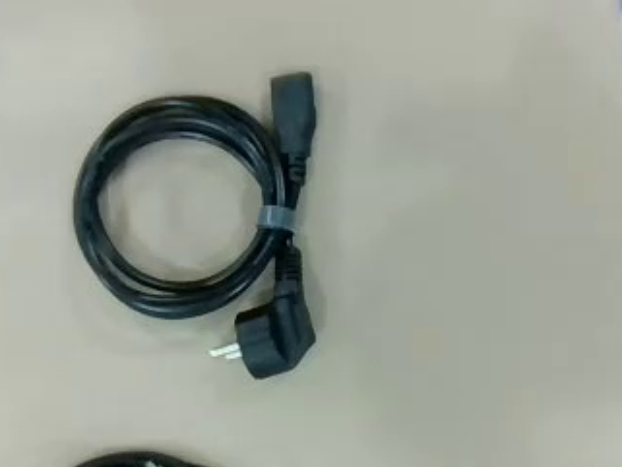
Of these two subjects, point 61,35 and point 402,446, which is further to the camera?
point 61,35

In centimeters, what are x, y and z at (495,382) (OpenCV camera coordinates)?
(10.2, 8.2, 37.6)

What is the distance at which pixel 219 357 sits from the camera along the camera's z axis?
1.258 feet

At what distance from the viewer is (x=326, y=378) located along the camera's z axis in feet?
1.246

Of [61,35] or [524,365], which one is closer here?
[524,365]

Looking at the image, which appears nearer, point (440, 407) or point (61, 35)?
point (440, 407)

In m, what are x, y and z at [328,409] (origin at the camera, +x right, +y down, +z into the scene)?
(0.009, 0.096, 0.379)

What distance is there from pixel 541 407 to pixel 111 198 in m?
0.271

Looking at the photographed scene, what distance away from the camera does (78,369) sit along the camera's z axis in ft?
1.267

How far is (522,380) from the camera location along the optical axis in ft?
1.230

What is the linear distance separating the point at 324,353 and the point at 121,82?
0.196 meters

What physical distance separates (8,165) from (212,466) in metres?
0.214

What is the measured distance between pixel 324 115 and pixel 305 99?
0.018m

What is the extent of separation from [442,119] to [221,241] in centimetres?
14.0

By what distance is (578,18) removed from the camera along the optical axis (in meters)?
0.391

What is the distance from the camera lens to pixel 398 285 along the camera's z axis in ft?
1.254

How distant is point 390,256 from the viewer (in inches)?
15.11

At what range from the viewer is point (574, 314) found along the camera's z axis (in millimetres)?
377

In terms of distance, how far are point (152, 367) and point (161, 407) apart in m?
0.024

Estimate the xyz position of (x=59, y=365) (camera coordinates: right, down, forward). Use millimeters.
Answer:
(-147, 74, 387)

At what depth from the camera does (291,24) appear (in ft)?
1.302
